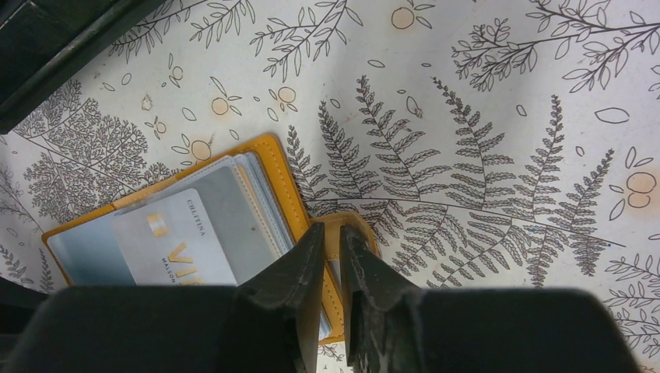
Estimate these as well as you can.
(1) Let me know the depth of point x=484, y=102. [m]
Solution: 0.128
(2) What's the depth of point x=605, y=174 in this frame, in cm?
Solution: 12.3
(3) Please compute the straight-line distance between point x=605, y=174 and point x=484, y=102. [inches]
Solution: 2.0
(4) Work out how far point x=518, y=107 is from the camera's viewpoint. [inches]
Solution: 4.9
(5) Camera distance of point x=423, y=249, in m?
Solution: 0.146
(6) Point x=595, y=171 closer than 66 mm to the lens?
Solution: no
